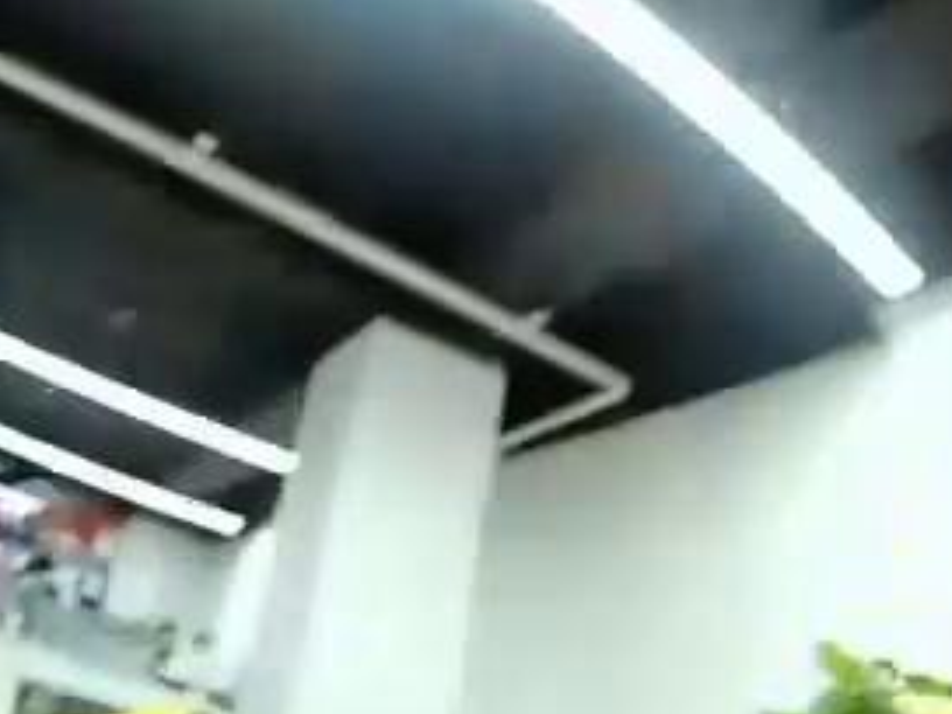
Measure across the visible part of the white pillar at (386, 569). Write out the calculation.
Physical size ≈ 81.1 cm
Endpoints: (275, 554), (472, 582)
Size in pixels = √((472 − 275)² + (582 − 554)²) = 199 px
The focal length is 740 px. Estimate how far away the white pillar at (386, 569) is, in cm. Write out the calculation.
Distance from the camera = focal length × physical size / size in pixels = 740 × 81.1 / 199 = 301.6 cm
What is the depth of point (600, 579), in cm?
336.7
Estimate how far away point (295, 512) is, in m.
2.90
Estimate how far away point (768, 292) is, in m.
2.81
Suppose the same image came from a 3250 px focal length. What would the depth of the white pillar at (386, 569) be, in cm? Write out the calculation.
Distance from the camera = focal length × physical size / size in pixels = 3250 × 81.1 / 199 = 1324.5 cm
